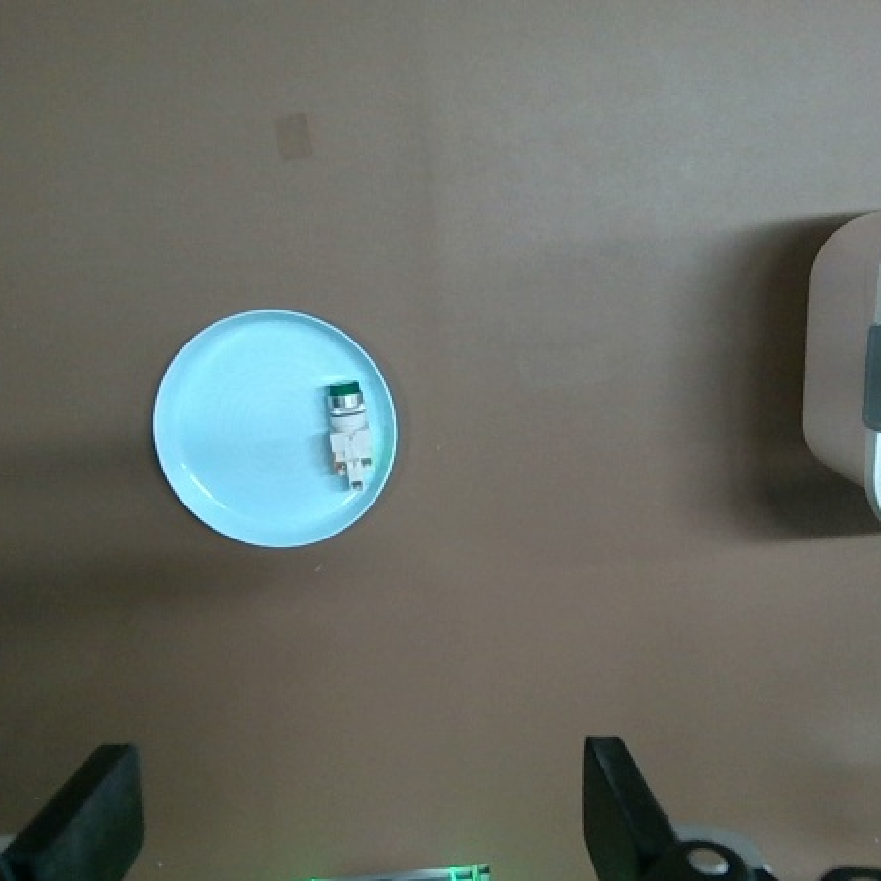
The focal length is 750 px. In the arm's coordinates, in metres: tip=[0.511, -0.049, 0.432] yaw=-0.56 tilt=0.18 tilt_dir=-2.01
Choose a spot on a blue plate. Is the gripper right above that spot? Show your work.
Blue plate: at (241, 422)
Going straight down, the gripper lands at: (388, 411)
Offset right in the picture ≈ -0.115 m
Offset up in the picture ≈ -0.007 m
Picture right, in the arm's axes = (cos(yaw), sin(yaw)) = (cos(-0.56), sin(-0.56)) = (0.847, -0.531)
Picture up, in the arm's axes = (-sin(yaw), cos(yaw)) = (0.531, 0.847)
Move = offset right × picture right + offset up × picture up = -0.115 × (0.847, -0.531) + (-0.007) × (0.531, 0.847) = (-0.101, 0.055) m
Target = tip + move = (0.511, -0.049) + (-0.101, 0.055) = (0.410, 0.006) m
Distance to move = √((-0.101)² + 0.055²) = 0.115 m
Lined up (within 0.02 m)? 0.115 ≥ 0.02, so no
